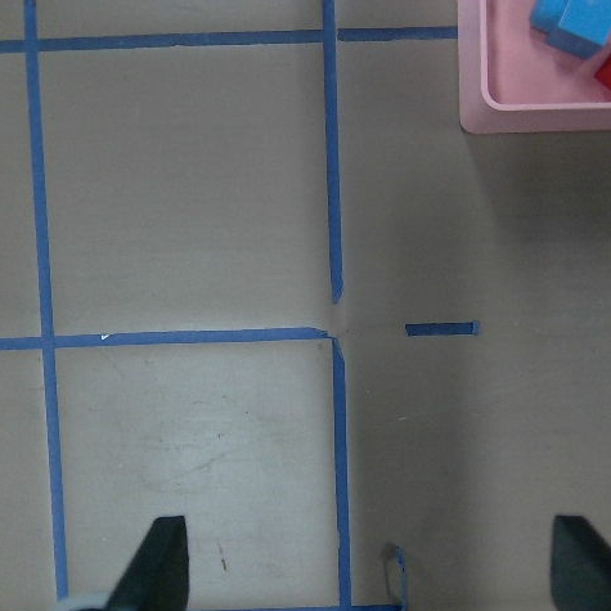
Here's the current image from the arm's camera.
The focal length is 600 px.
[request] how far is the blue block @ (x=585, y=25) away from the gripper tips
(Unit: cm) Number only.
[reply] 43.2
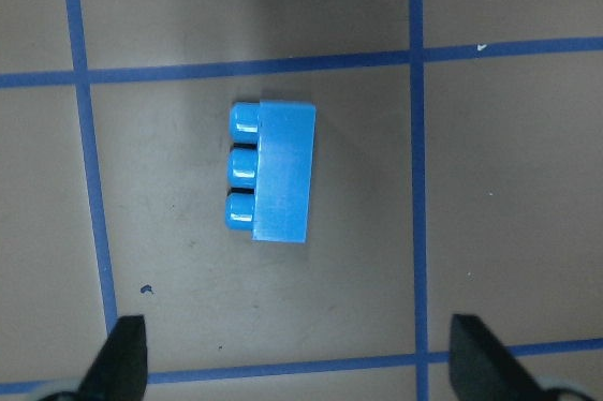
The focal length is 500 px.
[request] how far is the blue block @ (x=273, y=165) away from the gripper tips
(Unit: cm) Number only.
[reply] 18.1
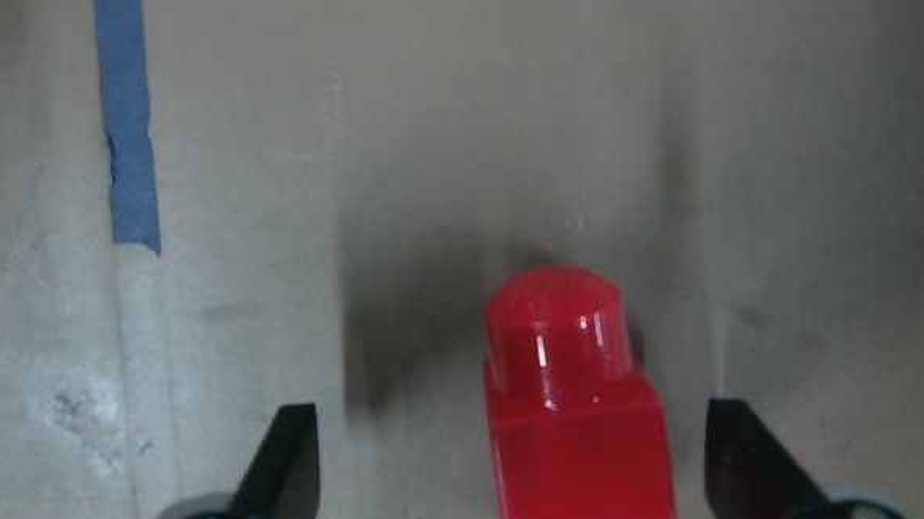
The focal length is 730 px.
[request] how far is the red block @ (x=583, y=470) away from the gripper tips
(Unit: cm) Number only.
[reply] 3.2
